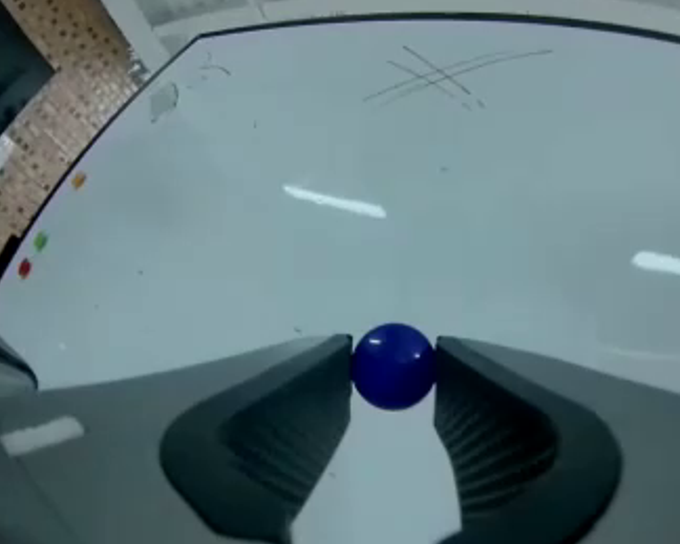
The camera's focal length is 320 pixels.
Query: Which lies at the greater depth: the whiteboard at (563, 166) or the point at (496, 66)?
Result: That's the point at (496, 66).
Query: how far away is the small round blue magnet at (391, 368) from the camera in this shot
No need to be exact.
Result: Approximately 11 centimeters.
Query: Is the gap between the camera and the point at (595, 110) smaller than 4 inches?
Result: no
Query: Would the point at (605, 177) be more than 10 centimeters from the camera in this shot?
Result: yes
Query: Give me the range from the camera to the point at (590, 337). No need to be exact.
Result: It's 16 centimeters away.
